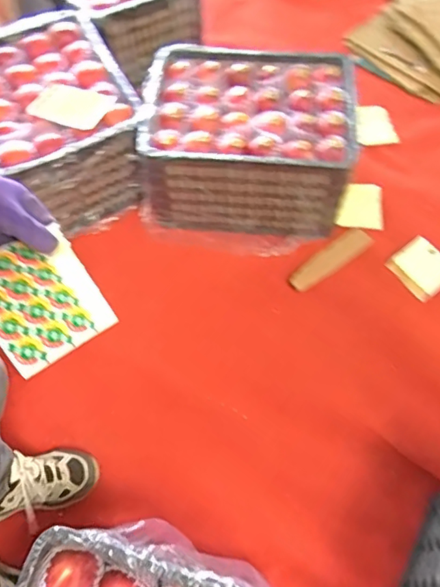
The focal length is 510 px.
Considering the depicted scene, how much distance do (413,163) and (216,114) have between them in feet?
1.989

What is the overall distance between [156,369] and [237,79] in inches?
29.31

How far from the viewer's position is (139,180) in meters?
1.252

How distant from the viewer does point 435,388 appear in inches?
47.35

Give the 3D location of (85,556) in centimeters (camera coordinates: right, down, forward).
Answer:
(-20.0, 38.6, 79.3)

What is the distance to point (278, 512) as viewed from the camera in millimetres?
1095

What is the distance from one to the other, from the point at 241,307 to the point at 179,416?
1.004 ft

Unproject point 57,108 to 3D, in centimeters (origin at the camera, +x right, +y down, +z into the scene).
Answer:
(-39.7, -45.1, 119.8)

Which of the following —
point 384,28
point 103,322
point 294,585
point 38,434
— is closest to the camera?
point 103,322

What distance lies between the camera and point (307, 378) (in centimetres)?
122.0

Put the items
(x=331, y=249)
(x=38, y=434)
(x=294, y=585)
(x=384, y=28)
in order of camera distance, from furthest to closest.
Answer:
(x=384, y=28) > (x=331, y=249) > (x=38, y=434) > (x=294, y=585)

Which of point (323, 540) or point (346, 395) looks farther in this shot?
point (346, 395)

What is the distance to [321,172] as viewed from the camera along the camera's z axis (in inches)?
44.07

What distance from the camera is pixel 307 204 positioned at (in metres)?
1.229

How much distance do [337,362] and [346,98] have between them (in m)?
0.630

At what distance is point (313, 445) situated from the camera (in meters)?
1.137

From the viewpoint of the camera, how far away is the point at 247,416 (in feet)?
3.808

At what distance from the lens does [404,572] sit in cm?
101.3

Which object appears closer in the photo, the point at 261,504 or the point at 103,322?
the point at 103,322

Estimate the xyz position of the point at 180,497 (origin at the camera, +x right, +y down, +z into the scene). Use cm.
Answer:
(-8.6, 42.9, 113.2)

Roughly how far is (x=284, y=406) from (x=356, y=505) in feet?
0.783

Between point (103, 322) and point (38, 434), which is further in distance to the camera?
point (38, 434)

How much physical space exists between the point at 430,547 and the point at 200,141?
0.921m
